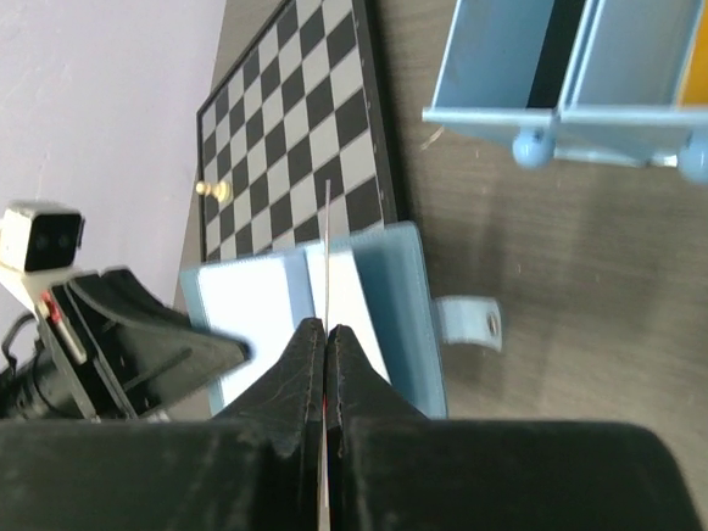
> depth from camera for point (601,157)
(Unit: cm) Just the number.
26.1
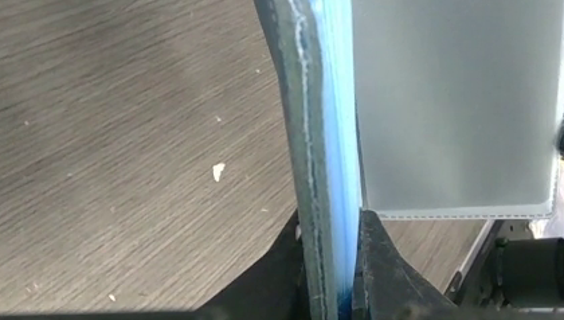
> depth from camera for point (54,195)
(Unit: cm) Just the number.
23.8
